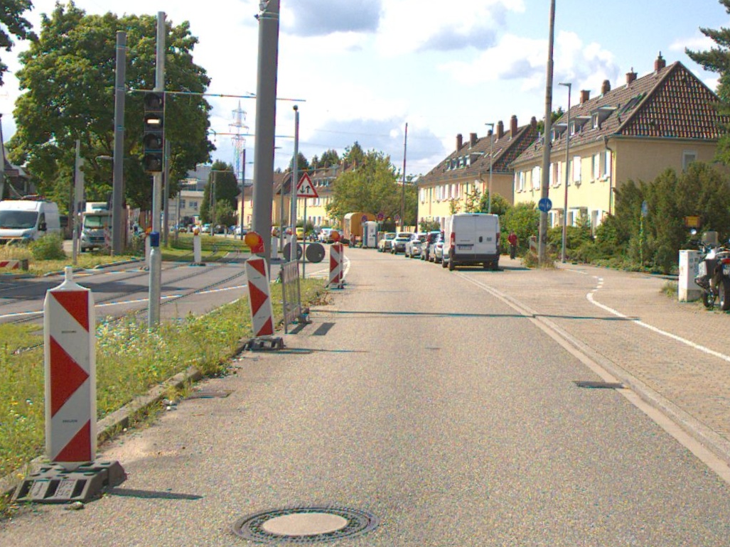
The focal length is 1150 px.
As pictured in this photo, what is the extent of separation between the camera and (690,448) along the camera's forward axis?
27.0 feet

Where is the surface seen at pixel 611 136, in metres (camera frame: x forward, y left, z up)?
(56.32, -12.29, 6.49)

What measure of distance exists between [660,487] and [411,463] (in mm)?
1633

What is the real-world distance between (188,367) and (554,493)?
6.82m

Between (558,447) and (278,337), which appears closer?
(558,447)

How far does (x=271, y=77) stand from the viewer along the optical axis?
23.3 m

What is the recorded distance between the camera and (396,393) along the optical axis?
432 inches

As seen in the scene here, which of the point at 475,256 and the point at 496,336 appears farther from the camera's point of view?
the point at 475,256

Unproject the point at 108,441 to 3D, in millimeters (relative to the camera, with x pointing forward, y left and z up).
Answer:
(8806, 1908, -1194)

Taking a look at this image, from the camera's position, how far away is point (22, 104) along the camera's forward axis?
59911 millimetres

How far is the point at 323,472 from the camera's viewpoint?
7.45m

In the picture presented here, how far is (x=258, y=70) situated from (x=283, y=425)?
49.3 feet

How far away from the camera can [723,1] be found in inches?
2139

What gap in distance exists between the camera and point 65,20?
203ft

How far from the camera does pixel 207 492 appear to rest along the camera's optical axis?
280 inches

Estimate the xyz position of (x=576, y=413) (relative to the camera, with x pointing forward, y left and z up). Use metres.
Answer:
(9.78, -1.81, -1.14)

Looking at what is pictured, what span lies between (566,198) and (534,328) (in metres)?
49.5

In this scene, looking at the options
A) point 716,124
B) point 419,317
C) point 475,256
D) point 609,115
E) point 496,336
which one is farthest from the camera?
point 609,115

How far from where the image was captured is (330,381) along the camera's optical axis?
12.1 meters

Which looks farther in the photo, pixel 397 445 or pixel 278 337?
pixel 278 337

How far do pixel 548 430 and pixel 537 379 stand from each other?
9.98 ft

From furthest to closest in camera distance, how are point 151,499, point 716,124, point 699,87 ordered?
point 699,87 → point 716,124 → point 151,499

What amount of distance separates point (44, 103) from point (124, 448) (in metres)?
54.6
